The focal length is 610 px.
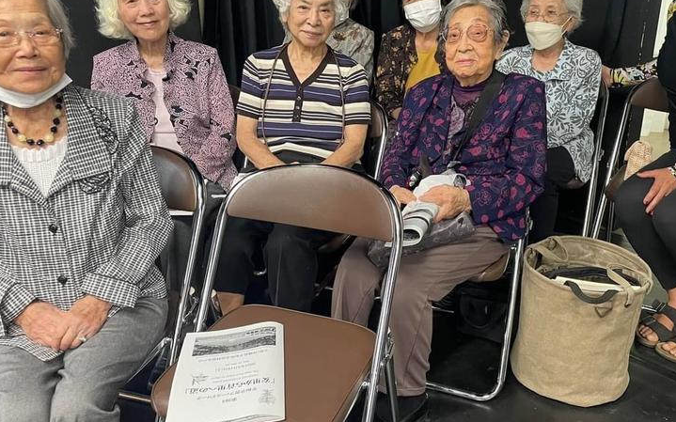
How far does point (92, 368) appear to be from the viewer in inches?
60.2

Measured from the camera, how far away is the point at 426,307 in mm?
1969

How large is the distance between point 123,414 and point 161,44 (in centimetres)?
139

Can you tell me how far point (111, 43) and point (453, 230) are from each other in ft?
6.43

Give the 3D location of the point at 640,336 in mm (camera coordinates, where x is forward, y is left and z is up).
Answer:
(2578, -1275, -526)

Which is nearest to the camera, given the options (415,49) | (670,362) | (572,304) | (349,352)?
(349,352)

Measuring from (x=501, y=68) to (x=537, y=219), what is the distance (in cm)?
78

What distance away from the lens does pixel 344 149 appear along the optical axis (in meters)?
2.38

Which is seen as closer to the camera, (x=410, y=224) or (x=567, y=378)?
(x=410, y=224)

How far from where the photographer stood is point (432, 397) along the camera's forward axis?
7.50ft

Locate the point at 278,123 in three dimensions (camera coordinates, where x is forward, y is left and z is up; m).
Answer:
(2.47, 0.24, 0.35)

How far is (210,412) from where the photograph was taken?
137cm

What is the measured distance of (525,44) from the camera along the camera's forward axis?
11.3ft

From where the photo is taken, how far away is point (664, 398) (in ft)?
7.35

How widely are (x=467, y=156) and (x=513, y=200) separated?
23 cm

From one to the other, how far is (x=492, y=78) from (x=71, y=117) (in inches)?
53.9

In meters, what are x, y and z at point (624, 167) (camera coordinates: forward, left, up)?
(2.77, -1.31, 0.20)

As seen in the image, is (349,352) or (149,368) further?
(149,368)

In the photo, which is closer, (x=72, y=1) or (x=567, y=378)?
(x=567, y=378)

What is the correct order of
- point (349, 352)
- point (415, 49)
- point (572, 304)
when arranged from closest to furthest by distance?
point (349, 352), point (572, 304), point (415, 49)

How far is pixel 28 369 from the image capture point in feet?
4.96

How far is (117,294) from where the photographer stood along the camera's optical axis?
163 centimetres

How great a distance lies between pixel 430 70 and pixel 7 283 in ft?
6.79
